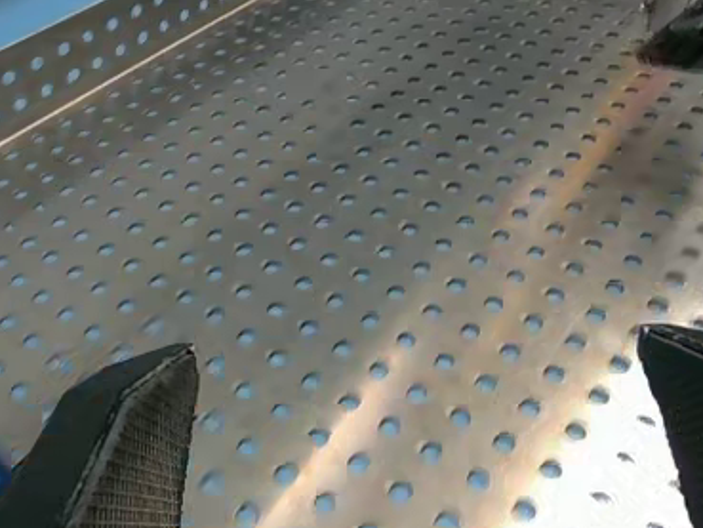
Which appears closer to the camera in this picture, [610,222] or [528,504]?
[528,504]

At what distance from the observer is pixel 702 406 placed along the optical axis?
90mm

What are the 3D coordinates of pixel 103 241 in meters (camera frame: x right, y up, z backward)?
(-0.094, 0.009, -0.283)

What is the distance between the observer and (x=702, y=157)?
30.1 centimetres

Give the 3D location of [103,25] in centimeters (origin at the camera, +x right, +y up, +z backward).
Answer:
(-11.9, 11.5, -35.8)

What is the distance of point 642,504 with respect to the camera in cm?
19.7

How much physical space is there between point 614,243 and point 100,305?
182 mm

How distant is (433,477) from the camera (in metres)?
0.204

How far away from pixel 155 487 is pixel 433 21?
1.151ft

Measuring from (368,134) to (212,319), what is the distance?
0.382 ft

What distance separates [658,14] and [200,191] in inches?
7.10

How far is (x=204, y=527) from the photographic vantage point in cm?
19.5

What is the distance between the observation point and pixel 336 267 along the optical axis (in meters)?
0.260

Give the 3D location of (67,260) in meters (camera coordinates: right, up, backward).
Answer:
(-0.105, 0.001, -0.277)

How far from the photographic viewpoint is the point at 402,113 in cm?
33.4

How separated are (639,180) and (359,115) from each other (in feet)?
0.398

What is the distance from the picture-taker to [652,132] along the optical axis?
0.314 metres

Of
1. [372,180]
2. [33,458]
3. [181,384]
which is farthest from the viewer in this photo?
[372,180]

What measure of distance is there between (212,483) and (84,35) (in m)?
0.243

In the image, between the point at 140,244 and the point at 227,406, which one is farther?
the point at 140,244

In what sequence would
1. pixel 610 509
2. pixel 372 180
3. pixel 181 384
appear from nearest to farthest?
pixel 181 384 < pixel 610 509 < pixel 372 180

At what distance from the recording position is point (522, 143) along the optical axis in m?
0.313
